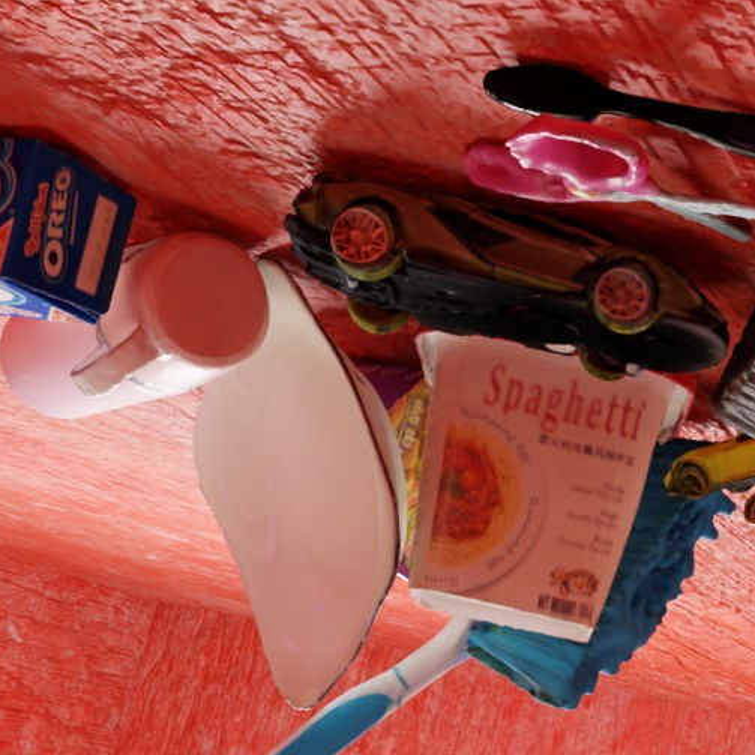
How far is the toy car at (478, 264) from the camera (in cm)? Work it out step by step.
Opposite edges: (289, 247), (723, 317)
Physical size ≈ 15.2 cm
Size in the image = sqrt((723 - 289)^2 + (317 - 247)^2) = 440 px
Focal length ≈ 1380 px
Distance = focal length * physical size / size in the image = 1380 * 15.2 / 440 = 47.7 cm
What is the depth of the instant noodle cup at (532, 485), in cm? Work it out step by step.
Opposite edges: (556, 353), (494, 624)
Physical size ≈ 11.7 cm
Size in the image = sqrt((556 - 494)^2 + (624 - 353)^2) = 278 px
Distance = focal length * physical size / size in the image = 1380 * 11.7 / 278 = 58.1 cm
